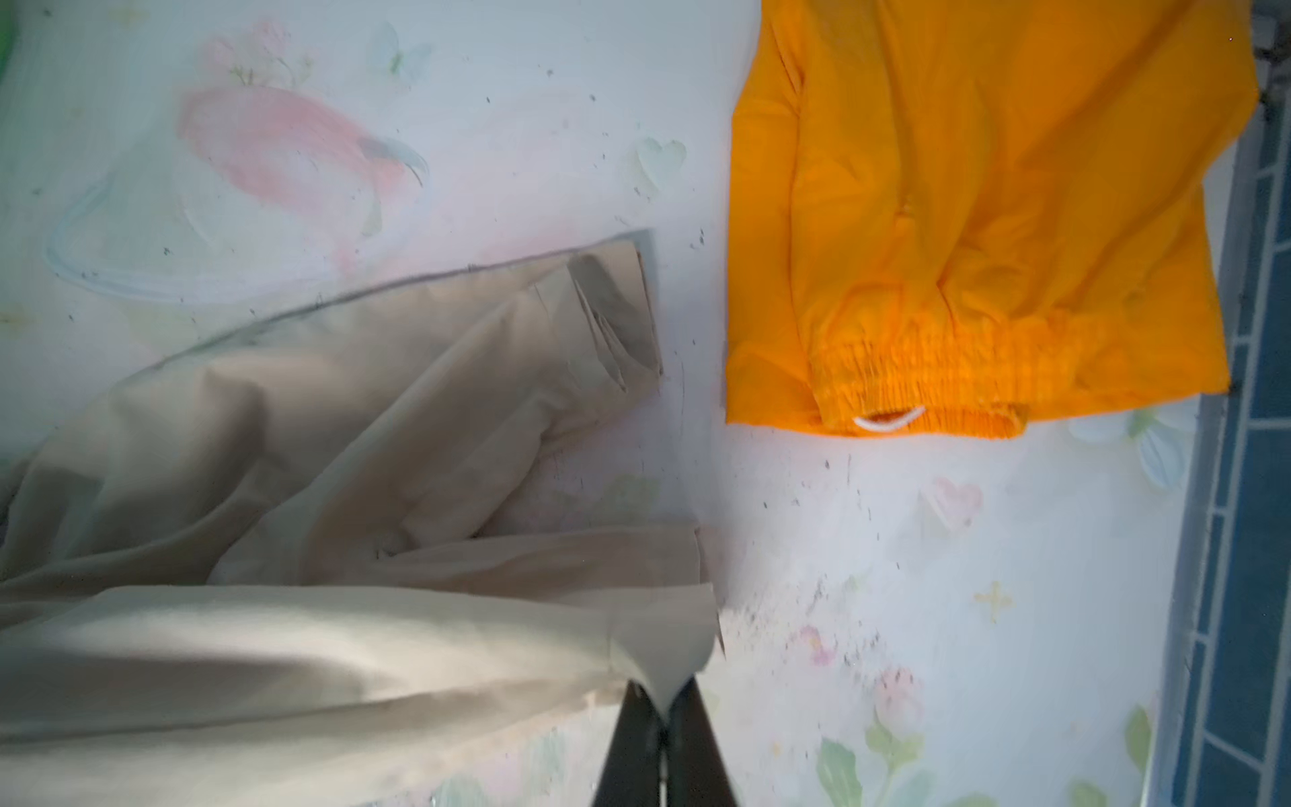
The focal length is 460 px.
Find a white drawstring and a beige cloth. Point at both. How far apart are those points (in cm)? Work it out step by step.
White drawstring: at (908, 418), depth ~ 28.4 cm
Beige cloth: at (293, 469), depth ~ 30.6 cm
Offset across the image ~ 40.3 cm
Depth offset = 30.6 - 28.4 = 2.2 cm
Total distance = sqrt(offset across the image**2 + depth offset**2) = sqrt(40.3**2 + 2.2**2) = 40.4 cm
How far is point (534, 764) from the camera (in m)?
0.309
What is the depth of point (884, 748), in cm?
30.9
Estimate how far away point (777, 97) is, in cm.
30.2
